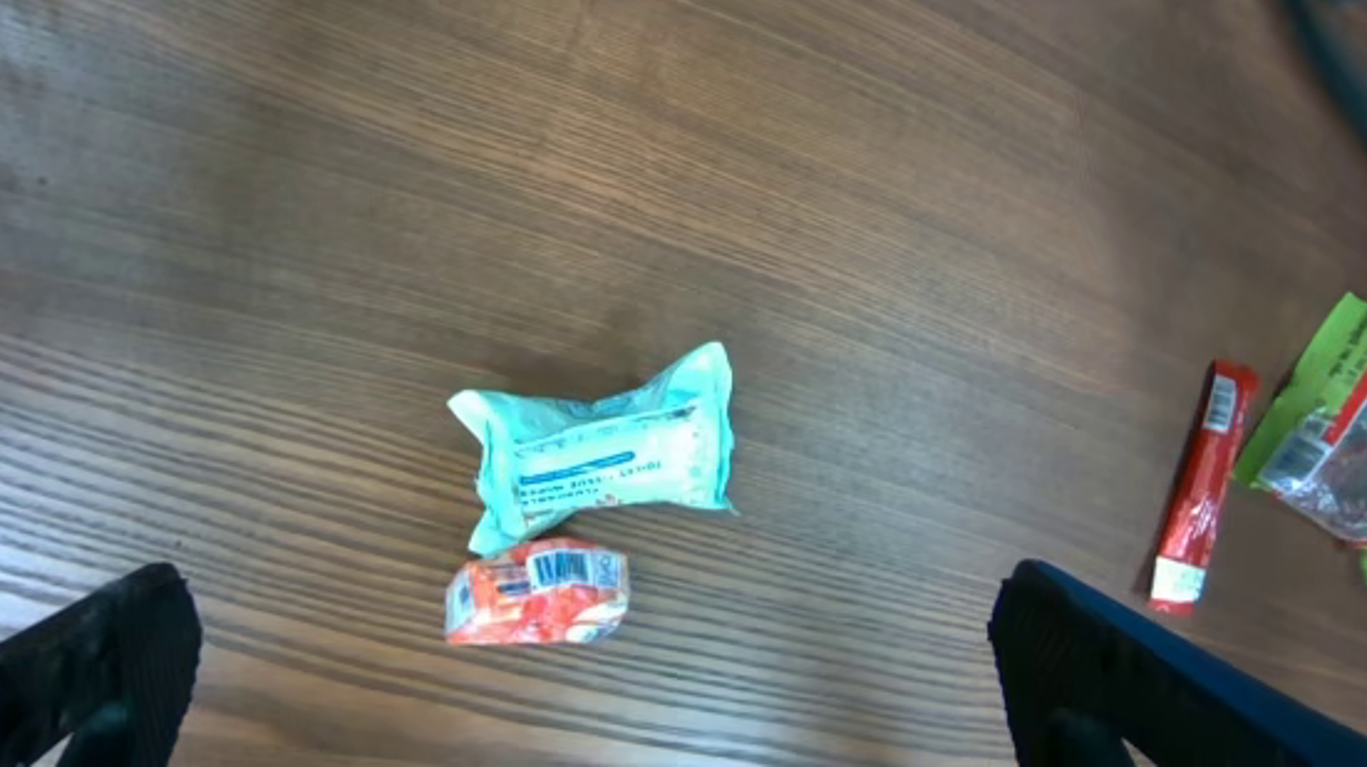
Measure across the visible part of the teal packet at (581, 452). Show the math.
Actual size ≈ 10.8 cm
Edges: (480, 472), (729, 424)
Size in the image = √((729 - 480)² + (472 - 424)²) = 254 px
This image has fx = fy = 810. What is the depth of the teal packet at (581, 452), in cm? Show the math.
Distance from the camera = focal length × actual size / size in the image = 810 × 10.8 / 254 = 34.4 cm
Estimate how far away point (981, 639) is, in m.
0.46
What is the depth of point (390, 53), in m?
0.34
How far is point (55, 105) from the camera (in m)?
0.31
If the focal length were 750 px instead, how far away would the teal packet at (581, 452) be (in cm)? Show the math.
Distance from the camera = focal length × actual size / size in the image = 750 × 10.8 / 254 = 31.9 cm
